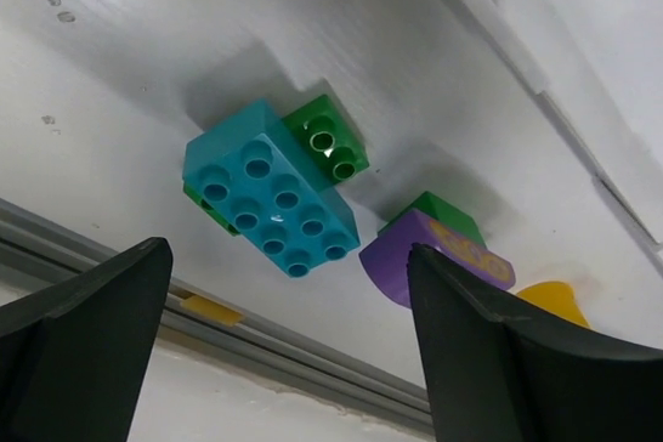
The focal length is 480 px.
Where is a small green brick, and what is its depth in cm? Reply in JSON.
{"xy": [318, 126], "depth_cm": 16.2}
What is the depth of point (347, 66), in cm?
15.9
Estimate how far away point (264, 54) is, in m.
0.153
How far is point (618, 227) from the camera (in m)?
0.229
